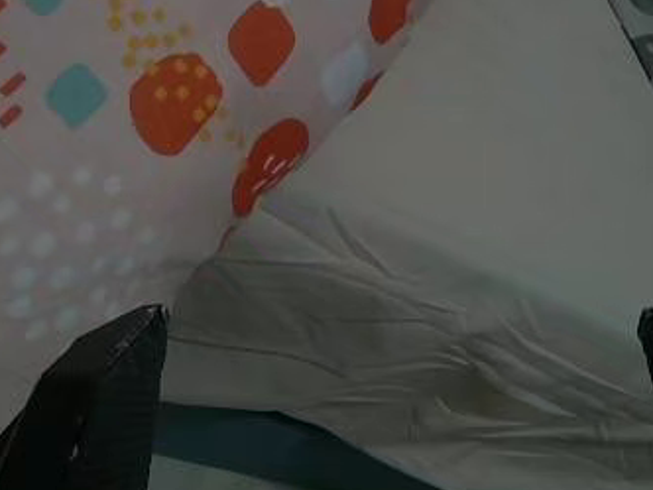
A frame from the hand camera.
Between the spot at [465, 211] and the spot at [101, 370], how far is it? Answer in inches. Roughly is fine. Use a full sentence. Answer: The spot at [465, 211] lies at a distance from the spot at [101, 370] of about 16 inches.
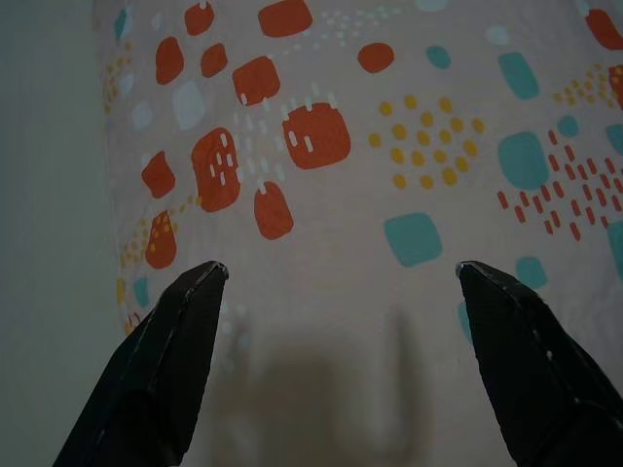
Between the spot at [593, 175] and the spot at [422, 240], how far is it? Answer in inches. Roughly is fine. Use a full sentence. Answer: The spot at [593, 175] lies at a distance from the spot at [422, 240] of about 4 inches.
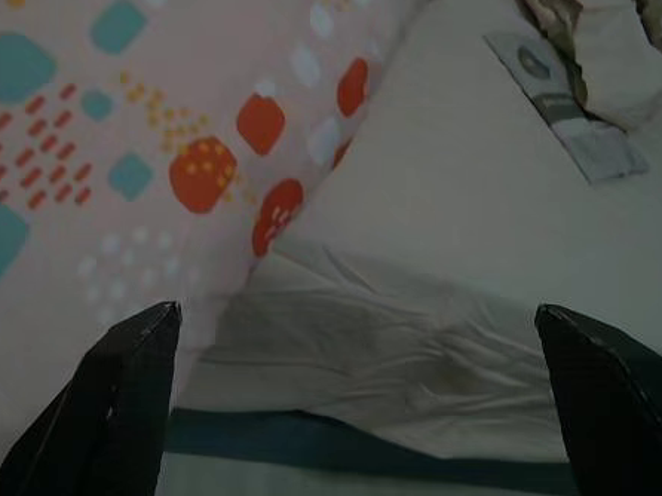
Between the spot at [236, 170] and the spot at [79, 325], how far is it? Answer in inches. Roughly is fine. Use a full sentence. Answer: The spot at [236, 170] lies at a distance from the spot at [79, 325] of about 4 inches.
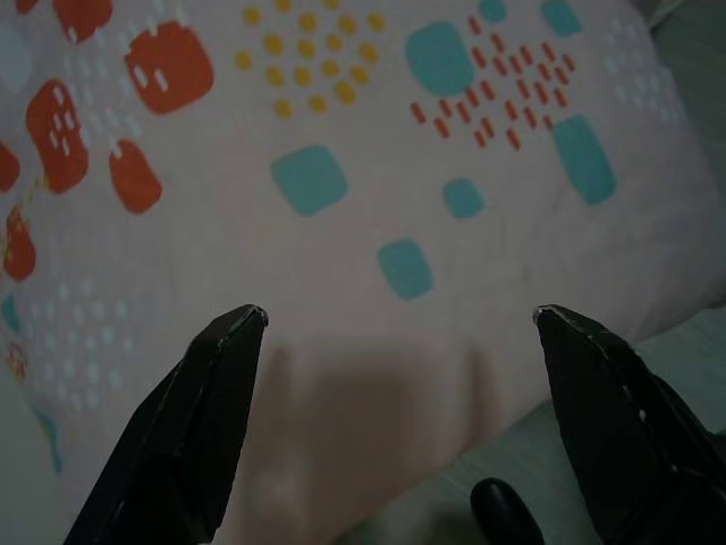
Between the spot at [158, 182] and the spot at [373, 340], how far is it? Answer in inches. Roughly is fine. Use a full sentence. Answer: The spot at [158, 182] lies at a distance from the spot at [373, 340] of about 4 inches.
